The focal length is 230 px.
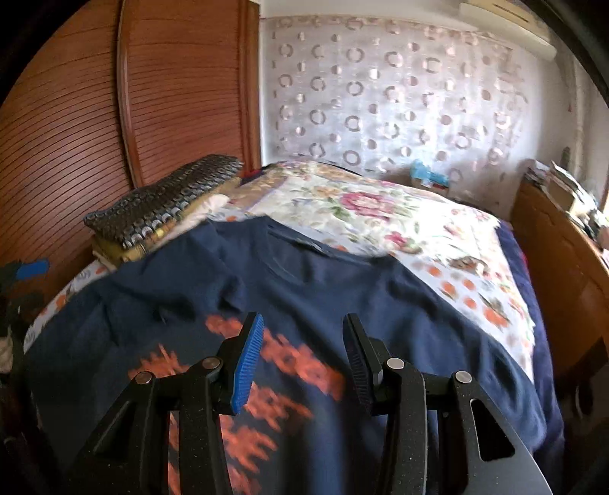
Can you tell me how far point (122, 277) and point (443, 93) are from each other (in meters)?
1.97

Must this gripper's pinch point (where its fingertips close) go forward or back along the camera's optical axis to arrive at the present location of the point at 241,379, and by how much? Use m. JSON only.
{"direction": "back", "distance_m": 0.056}

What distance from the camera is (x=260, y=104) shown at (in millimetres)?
1788

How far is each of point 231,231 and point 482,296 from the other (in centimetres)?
37.2

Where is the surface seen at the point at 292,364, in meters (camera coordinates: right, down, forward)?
(-0.012, 0.092, 0.196)

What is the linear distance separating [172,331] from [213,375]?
18.3 centimetres

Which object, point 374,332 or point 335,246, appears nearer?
point 374,332

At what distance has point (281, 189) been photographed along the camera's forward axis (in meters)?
1.05

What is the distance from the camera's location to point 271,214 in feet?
2.85

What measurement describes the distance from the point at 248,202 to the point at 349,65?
1.42m

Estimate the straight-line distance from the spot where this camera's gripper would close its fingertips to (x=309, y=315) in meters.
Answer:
0.11

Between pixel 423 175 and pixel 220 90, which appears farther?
pixel 423 175

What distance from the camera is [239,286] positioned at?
26.8 cm

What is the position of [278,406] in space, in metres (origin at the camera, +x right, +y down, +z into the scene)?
(-0.023, 0.117, 0.165)

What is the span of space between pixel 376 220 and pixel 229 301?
76.7 centimetres

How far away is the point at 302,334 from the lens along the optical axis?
22.1 centimetres

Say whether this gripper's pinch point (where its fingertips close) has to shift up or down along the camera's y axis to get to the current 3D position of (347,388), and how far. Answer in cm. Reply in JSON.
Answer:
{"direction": "down", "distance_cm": 7.2}

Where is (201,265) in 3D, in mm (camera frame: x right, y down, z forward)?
(-130, 7, 273)

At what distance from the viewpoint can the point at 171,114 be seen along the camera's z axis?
0.68m

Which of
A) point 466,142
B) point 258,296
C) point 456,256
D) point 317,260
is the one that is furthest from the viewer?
point 466,142

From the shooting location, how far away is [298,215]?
2.905 ft

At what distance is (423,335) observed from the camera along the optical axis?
8.44 inches

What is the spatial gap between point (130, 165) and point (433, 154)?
1.88 m

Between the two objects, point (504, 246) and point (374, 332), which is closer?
point (374, 332)

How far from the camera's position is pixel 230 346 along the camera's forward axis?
0.282 feet

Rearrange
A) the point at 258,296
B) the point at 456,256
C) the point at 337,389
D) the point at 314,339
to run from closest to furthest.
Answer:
the point at 337,389, the point at 314,339, the point at 258,296, the point at 456,256

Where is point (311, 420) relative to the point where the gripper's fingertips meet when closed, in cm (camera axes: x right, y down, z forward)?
(0.3, 8.9, 2.6)
